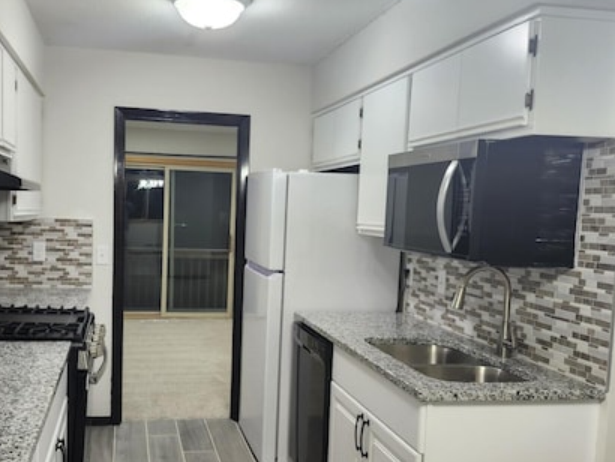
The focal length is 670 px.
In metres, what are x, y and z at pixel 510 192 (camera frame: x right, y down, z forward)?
(0.66, -0.12, 2.26)

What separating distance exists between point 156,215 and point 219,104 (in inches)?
176

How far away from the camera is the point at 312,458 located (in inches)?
123

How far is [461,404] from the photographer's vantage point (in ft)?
6.83

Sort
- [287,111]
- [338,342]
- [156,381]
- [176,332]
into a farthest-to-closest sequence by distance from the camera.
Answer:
[176,332], [156,381], [287,111], [338,342]

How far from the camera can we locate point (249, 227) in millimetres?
4096

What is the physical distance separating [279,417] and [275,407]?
62mm

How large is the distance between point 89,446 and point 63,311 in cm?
103

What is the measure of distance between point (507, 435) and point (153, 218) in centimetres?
698

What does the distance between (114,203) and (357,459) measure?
7.83ft

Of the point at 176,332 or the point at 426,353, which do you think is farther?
the point at 176,332

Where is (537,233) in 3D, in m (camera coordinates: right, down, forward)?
(0.74, 0.01, 2.25)

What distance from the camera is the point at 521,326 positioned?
2.56 metres

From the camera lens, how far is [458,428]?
2089 mm

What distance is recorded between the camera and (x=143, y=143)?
8320mm

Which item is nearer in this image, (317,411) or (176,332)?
(317,411)

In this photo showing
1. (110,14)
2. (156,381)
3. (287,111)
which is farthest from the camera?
(156,381)

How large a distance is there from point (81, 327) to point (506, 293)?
5.63 ft

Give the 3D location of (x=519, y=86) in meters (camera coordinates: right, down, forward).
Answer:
(0.66, -0.45, 2.19)

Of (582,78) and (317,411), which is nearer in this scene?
(582,78)

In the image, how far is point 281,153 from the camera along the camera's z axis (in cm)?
447

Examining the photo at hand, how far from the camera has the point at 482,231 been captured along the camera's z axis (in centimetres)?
226

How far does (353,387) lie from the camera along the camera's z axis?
2672mm
